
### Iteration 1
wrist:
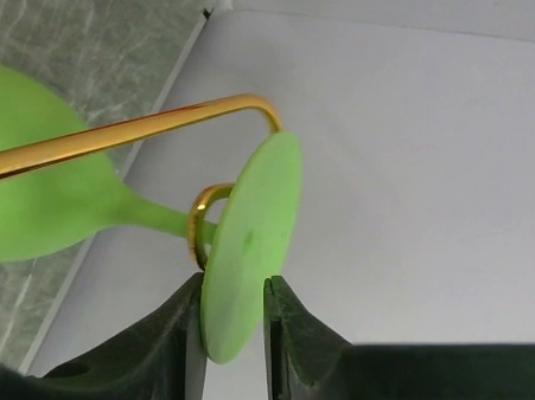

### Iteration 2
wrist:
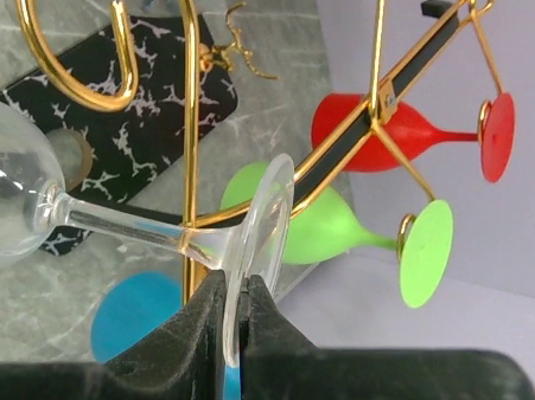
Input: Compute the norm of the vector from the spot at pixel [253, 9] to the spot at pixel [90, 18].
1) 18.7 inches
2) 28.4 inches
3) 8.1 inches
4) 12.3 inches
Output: 3
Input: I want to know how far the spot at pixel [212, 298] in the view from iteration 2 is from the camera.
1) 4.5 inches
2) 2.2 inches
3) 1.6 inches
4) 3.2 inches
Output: 1
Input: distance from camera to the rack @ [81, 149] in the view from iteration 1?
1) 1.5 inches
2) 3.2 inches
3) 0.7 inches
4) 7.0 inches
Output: 2
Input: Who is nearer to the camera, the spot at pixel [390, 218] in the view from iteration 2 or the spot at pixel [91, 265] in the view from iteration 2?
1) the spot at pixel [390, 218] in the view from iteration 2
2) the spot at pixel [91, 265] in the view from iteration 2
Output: 2
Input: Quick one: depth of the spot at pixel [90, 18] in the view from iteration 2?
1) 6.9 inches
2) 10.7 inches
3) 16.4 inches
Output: 3
